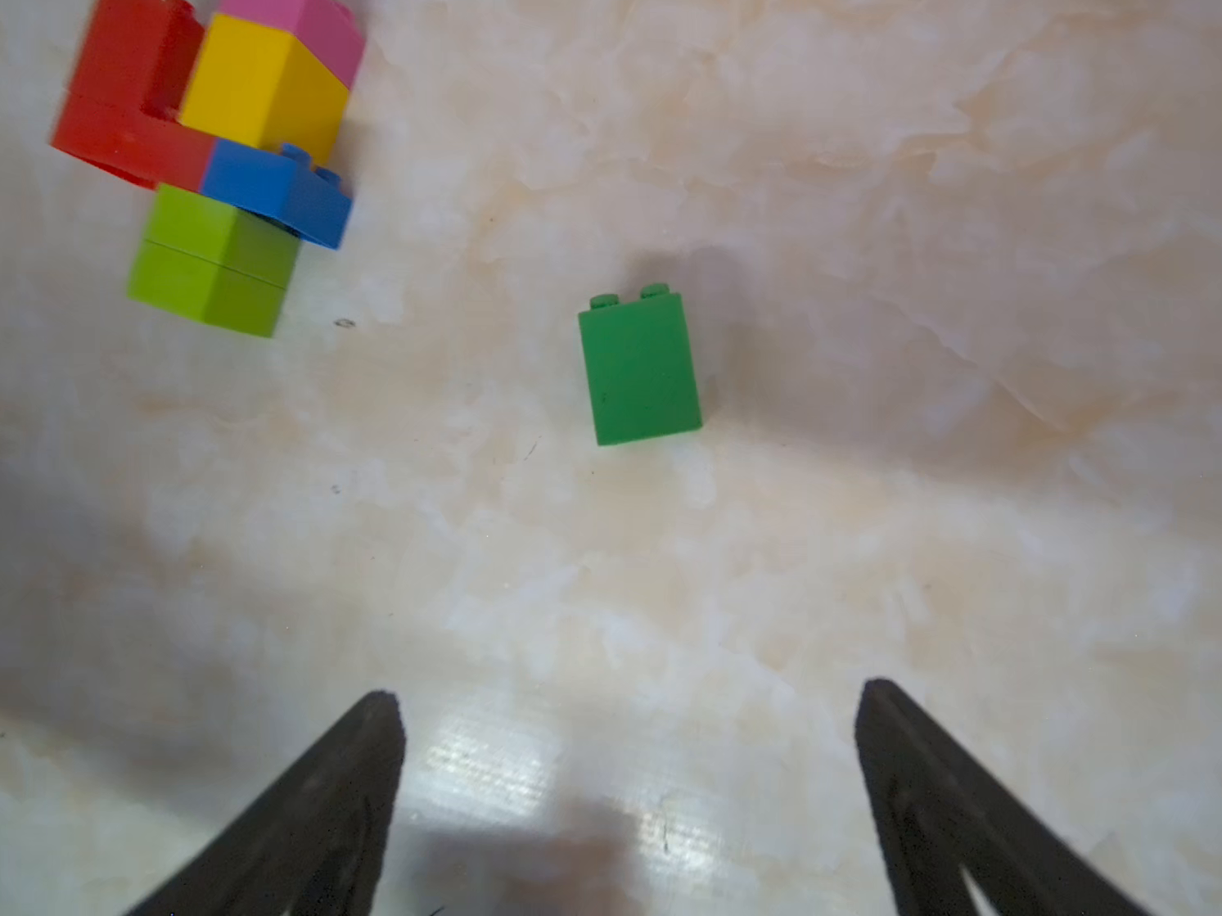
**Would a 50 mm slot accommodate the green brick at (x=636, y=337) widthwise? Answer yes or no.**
yes

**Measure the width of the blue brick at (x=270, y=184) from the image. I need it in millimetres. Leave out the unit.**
26

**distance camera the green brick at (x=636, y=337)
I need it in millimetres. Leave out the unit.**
165

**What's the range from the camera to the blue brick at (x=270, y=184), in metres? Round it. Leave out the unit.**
0.18

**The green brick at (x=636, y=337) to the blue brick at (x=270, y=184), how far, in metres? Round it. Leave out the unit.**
0.13

